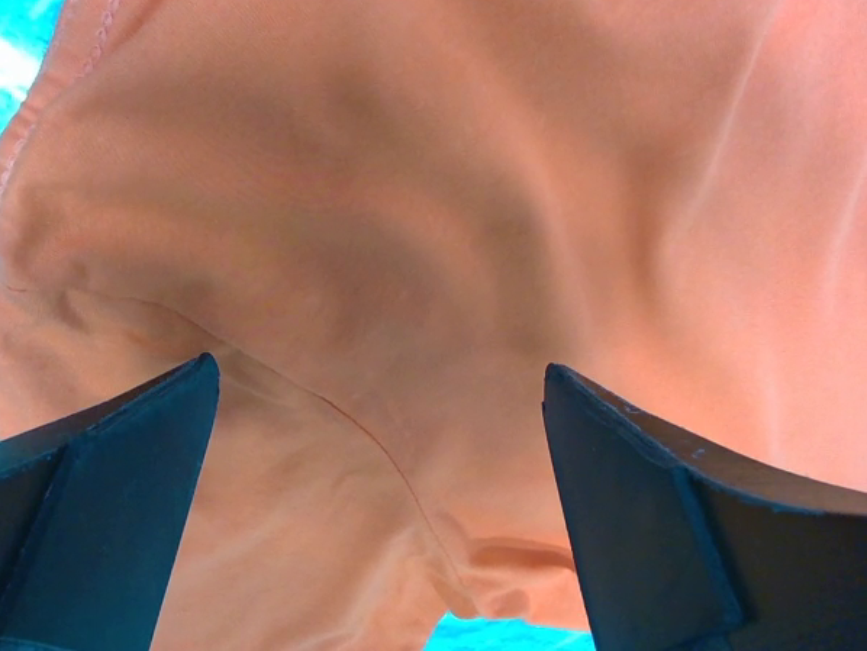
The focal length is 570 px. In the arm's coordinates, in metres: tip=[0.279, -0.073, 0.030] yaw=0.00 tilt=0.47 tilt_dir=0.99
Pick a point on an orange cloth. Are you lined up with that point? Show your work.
Orange cloth: pixel (395, 183)
Going straight down, the gripper lands at: (361, 331)
Gap right in the image ≈ 0.010 m
Gap up in the image ≈ 0.044 m
Image right, in the arm's axes = (cos(yaw), sin(yaw)) = (cos(0.00), sin(0.00)) = (1.000, 0.000)
Image up, in the arm's axes = (-sin(yaw), cos(yaw)) = (0.000, 1.000)
Move = gap right · image right + gap up · image up = 0.010 · (1.000, 0.000) + 0.044 · (0.000, 1.000) = (0.010, 0.044) m
New position = tip + move = (0.279, -0.073) + (0.010, 0.044) = (0.289, -0.029) m
Length of the move = √(0.010² + 0.044²) = 0.045 m
Lined up (within 0.02 m)? 0.045 ≥ 0.02, so no
